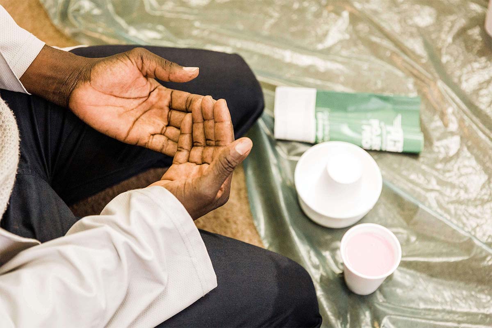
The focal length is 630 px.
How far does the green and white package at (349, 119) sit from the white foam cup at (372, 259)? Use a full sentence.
A string stretched from the white foam cup at (372, 259) to the green and white package at (349, 119) would measure 204 mm.
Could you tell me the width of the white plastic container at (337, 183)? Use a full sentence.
The true width of the white plastic container at (337, 183) is 106 mm.
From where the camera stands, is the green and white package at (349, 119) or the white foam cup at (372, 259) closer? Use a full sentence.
Comparing the green and white package at (349, 119) and the white foam cup at (372, 259), the smaller distance from the camera belongs to the white foam cup.
